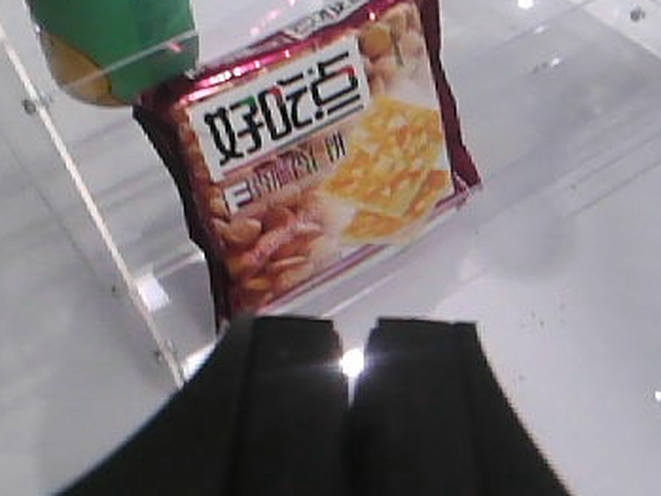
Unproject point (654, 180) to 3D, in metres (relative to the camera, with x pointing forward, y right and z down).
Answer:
(0.487, 0.171, -0.036)

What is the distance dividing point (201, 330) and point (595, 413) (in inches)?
7.16

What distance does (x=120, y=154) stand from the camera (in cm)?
52.9

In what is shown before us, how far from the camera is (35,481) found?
0.40 metres

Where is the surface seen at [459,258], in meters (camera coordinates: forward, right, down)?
(0.463, 0.064, 0.005)

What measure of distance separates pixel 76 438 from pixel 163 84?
0.521 ft

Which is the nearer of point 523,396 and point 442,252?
point 523,396

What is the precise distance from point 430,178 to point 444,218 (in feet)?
0.10

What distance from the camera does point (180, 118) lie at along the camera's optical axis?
1.182 ft

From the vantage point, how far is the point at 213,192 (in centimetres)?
38.0

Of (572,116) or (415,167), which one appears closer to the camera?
(415,167)

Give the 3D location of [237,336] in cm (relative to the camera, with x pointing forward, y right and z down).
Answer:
(11.1, -1.1, 1.0)

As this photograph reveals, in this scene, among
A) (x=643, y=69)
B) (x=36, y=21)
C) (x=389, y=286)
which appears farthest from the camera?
(x=643, y=69)

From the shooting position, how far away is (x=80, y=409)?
424 millimetres

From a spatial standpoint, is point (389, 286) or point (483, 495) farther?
point (389, 286)

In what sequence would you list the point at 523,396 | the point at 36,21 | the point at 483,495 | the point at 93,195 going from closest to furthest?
the point at 483,495, the point at 36,21, the point at 523,396, the point at 93,195

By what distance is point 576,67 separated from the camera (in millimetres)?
549

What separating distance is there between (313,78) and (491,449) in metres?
0.30

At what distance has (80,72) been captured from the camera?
38.0cm

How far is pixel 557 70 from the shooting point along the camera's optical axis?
548mm

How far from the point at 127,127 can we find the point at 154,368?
0.558ft

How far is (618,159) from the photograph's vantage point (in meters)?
0.50

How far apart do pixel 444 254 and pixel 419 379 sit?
0.36m
